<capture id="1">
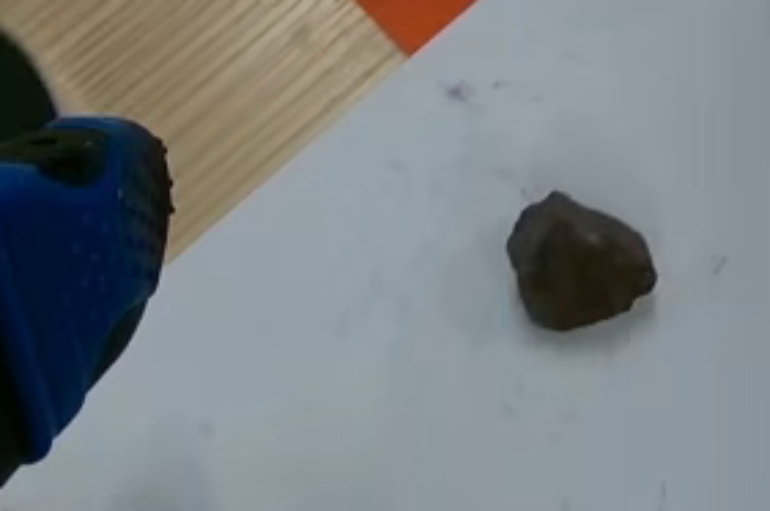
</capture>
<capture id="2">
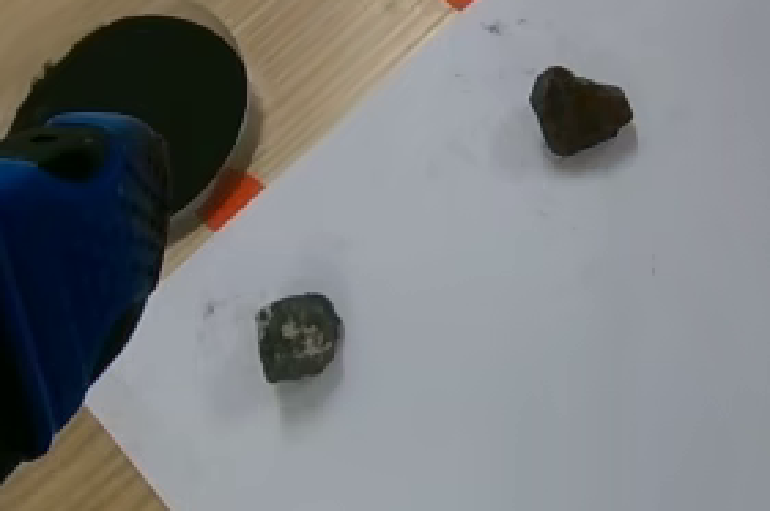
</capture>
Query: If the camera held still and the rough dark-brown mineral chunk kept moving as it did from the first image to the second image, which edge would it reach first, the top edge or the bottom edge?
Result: the top edge
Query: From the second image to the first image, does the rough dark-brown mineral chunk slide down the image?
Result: yes
